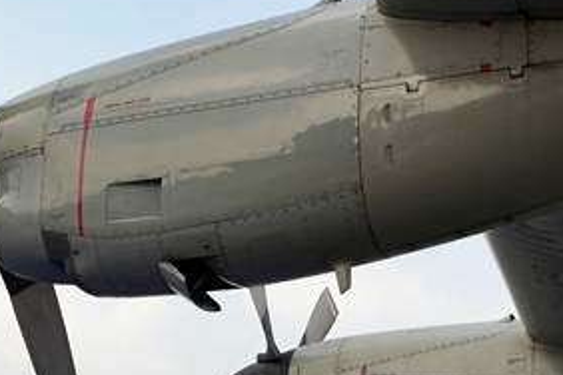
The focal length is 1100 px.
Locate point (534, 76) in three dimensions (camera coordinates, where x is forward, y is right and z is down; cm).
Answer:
(526, 114, -50)

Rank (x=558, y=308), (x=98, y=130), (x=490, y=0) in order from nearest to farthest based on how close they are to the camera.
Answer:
(x=490, y=0), (x=98, y=130), (x=558, y=308)

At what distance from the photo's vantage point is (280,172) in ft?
18.1

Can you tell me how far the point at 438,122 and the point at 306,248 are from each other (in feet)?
2.86

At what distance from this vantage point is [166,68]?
6206 mm

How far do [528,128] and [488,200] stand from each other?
14.6 inches

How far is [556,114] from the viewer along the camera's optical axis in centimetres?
519

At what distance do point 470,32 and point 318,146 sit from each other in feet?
2.89

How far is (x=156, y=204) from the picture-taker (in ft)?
19.2

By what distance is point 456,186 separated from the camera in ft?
17.3

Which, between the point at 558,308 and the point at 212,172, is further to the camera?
the point at 558,308

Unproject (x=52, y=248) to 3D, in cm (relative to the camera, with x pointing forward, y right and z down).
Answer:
(624, -132, 35)

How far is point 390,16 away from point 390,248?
45.7 inches

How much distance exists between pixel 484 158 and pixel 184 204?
1.52 meters

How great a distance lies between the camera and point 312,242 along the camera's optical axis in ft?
17.9

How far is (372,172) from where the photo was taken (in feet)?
17.5

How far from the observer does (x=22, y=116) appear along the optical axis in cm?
668

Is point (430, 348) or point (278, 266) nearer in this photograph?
point (278, 266)

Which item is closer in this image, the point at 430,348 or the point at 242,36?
the point at 242,36

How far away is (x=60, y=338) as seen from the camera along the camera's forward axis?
8.25 metres

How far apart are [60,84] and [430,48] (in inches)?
94.4

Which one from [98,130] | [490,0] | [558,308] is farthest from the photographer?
[558,308]

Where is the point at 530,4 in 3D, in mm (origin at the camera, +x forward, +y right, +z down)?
(5236, 1112, -822)
